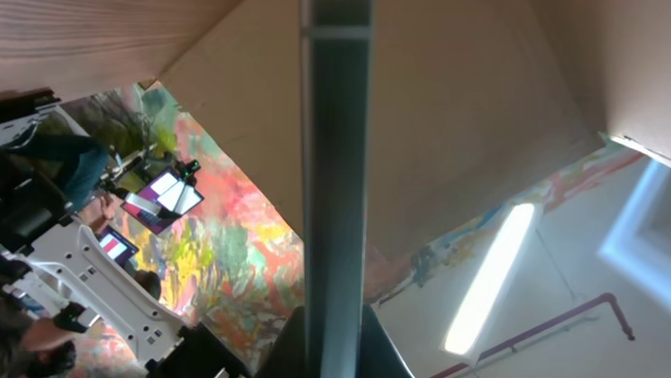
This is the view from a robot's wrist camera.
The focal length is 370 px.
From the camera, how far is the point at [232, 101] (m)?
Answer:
0.861m.
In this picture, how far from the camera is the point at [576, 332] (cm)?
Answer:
249.8cm.
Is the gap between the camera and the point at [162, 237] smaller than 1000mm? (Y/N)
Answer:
N.
